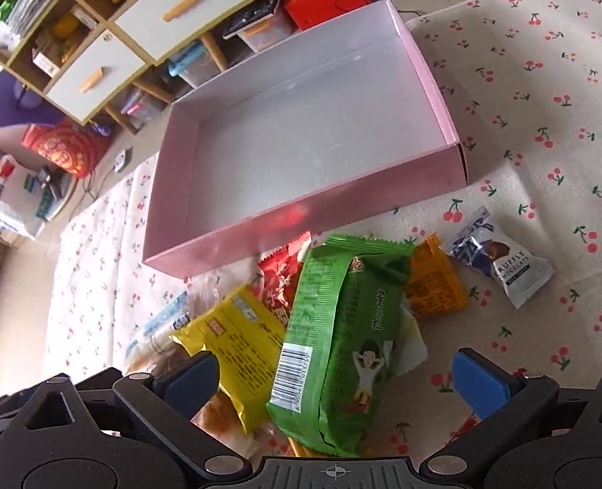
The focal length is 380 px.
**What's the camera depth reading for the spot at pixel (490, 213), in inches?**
about 8.6 inches

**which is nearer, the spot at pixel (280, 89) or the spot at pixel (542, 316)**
the spot at pixel (542, 316)

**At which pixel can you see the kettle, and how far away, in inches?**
This photo doesn't show any kettle.

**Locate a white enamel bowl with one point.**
The camera can't see the white enamel bowl from here.

